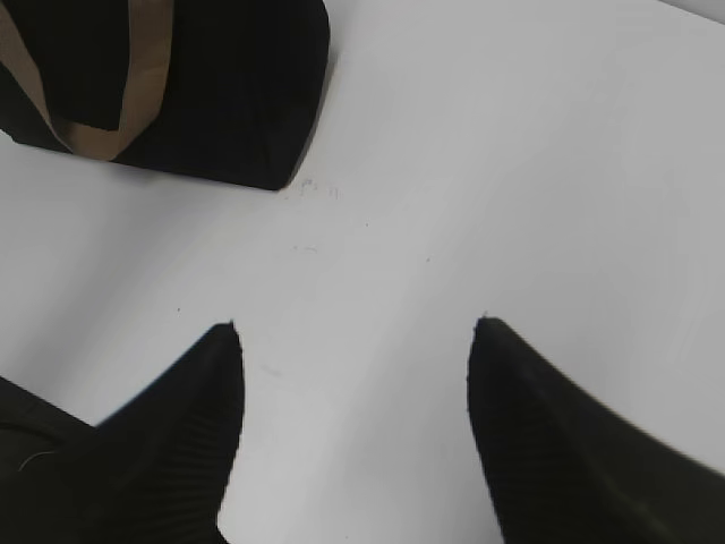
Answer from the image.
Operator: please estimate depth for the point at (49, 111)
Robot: Approx. 0.408 m.
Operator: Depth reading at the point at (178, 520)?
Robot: Approx. 0.080 m.
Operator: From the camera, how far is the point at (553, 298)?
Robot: Approx. 0.431 m.
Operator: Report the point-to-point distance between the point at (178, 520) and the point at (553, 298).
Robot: Approx. 0.391 m.
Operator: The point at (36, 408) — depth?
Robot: Approx. 0.411 m.
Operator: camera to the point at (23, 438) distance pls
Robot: Approx. 0.406 m.
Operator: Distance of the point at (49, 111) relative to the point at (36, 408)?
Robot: Approx. 0.217 m.
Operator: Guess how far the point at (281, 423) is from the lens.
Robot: Approx. 0.402 m.
